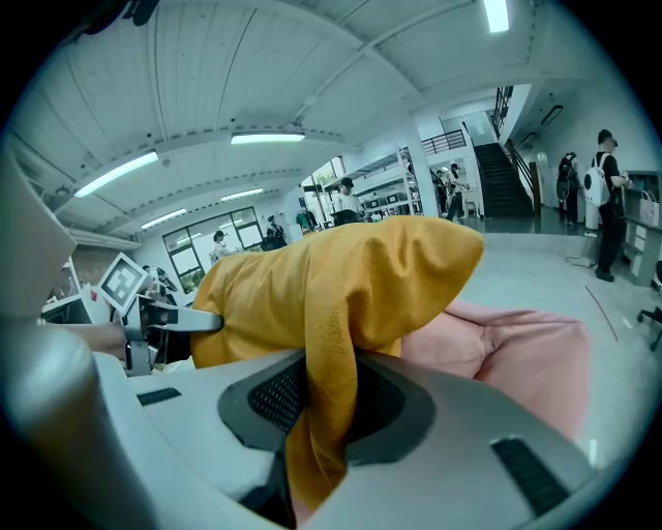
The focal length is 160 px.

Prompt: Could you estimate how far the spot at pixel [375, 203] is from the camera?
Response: 9.3 ft

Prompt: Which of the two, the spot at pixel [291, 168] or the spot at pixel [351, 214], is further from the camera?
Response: the spot at pixel [291, 168]

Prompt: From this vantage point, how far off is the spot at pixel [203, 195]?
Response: 9.7 ft

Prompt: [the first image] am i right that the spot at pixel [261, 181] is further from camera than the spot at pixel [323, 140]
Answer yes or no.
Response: yes

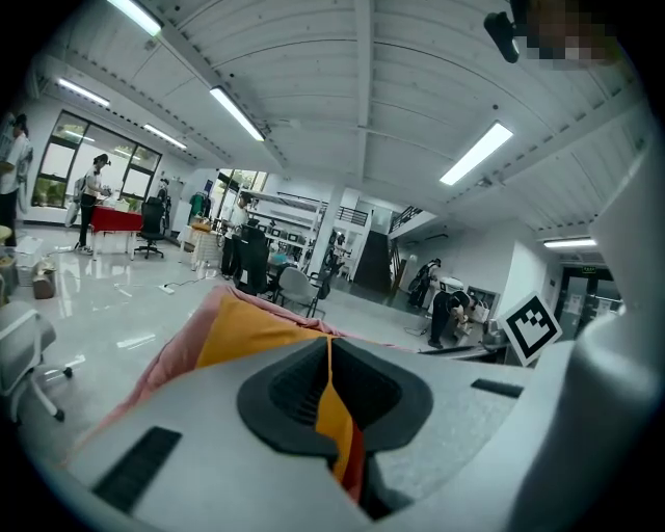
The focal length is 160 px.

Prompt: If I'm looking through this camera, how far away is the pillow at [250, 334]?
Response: 0.9 ft

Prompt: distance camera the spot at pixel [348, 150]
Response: 7.9 ft

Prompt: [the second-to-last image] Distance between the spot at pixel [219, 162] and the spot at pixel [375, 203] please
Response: 10.5 ft

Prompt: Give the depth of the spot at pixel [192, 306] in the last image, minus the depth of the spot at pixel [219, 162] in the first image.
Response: -2.7 ft

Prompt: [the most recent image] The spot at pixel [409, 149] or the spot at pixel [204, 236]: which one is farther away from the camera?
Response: the spot at pixel [204, 236]

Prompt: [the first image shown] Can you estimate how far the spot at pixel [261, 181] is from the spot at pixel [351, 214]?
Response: 12.4 ft

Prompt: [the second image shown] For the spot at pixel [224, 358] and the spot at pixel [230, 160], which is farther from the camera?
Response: the spot at pixel [230, 160]

